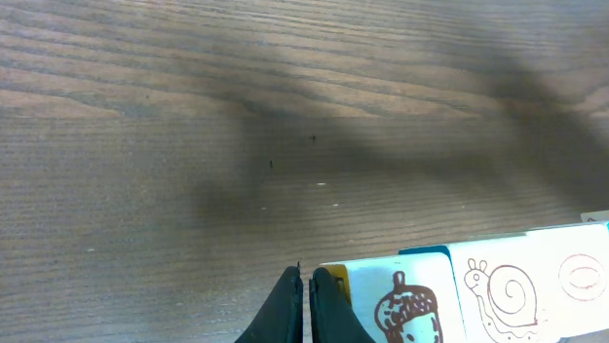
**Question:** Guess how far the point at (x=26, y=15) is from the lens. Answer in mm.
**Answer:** 213 mm.

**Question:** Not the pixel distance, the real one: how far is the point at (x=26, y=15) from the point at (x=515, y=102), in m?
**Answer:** 0.401 m.

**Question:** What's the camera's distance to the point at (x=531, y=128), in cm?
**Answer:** 29.5 cm.

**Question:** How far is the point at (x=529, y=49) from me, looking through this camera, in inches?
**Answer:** 13.0 in.

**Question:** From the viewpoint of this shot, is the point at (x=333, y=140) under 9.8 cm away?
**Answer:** Nope.

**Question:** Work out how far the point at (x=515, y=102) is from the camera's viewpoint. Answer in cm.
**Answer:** 30.0 cm.

